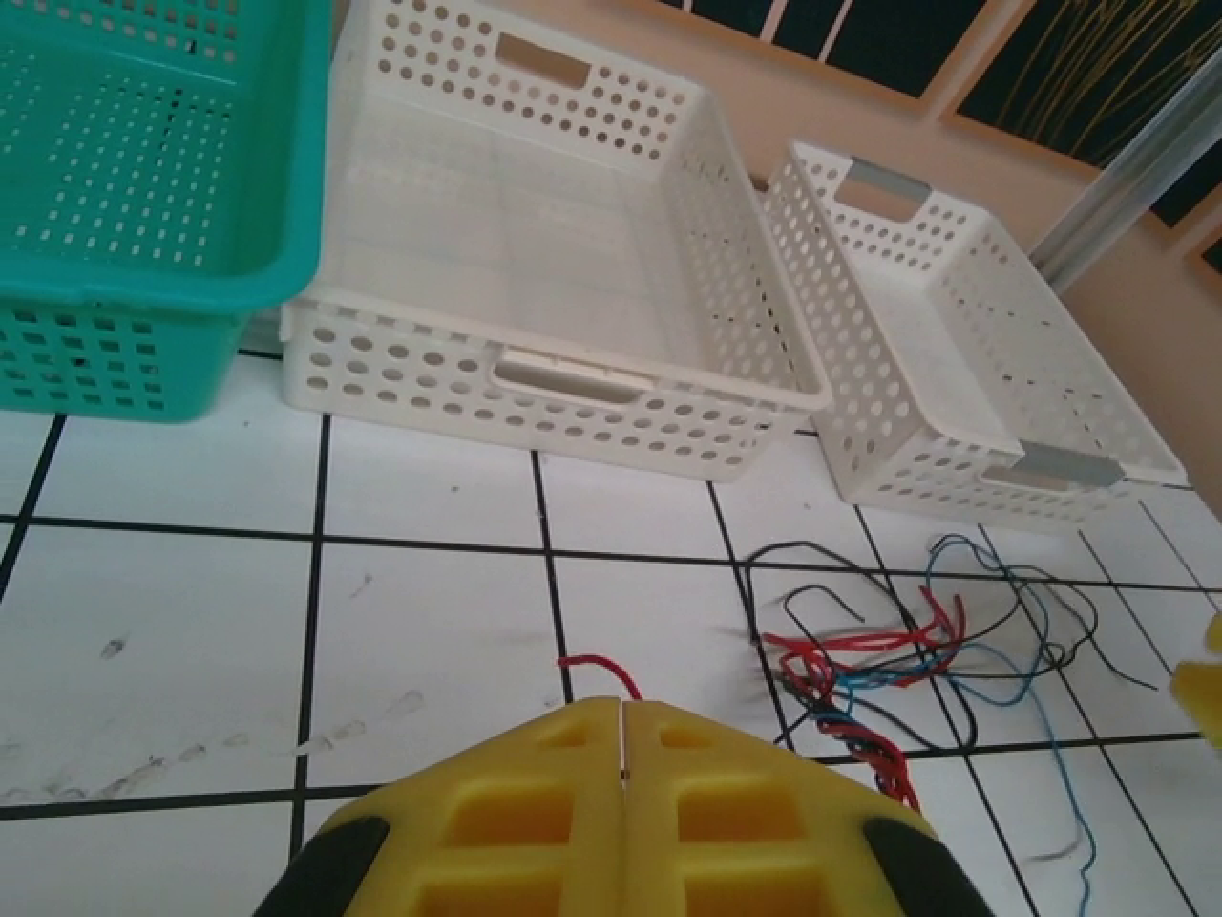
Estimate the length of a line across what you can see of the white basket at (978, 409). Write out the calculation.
Physical size ≈ 30.9 cm
Edge pixels: (781, 168), (1046, 526)
Size in pixels = sqrt((1046 - 781)^2 + (526 - 168)^2) = 445 px
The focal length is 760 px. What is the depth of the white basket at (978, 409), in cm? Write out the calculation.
Depth = focal length * physical size / size in pixels = 760 * 30.9 / 445 = 52.8 cm
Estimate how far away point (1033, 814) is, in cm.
35.5
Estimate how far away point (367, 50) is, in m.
0.505
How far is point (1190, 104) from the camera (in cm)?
69.6
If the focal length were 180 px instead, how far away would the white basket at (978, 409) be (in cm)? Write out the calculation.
Depth = focal length * physical size / size in pixels = 180 * 30.9 / 445 = 12.5 cm
